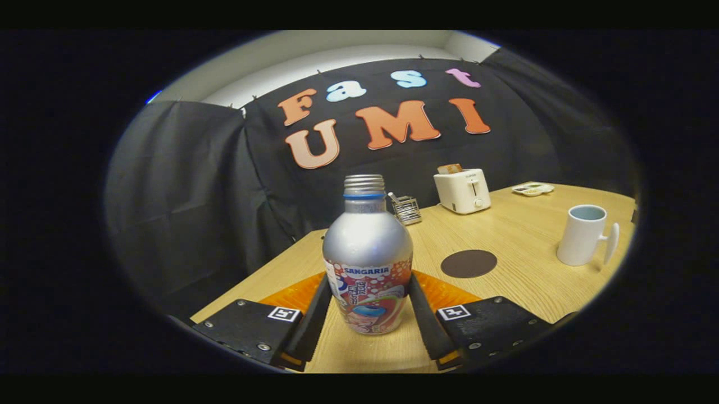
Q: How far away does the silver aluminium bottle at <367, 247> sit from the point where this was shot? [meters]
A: Estimated at 0.097 m.
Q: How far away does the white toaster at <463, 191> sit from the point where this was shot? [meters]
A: Estimated at 0.502 m.
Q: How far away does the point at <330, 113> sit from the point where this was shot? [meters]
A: Estimated at 0.822 m.
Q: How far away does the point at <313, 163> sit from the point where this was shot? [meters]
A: Estimated at 0.915 m.
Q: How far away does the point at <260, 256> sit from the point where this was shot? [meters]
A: Estimated at 0.840 m.
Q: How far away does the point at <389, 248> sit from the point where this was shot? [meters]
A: Estimated at 0.098 m.
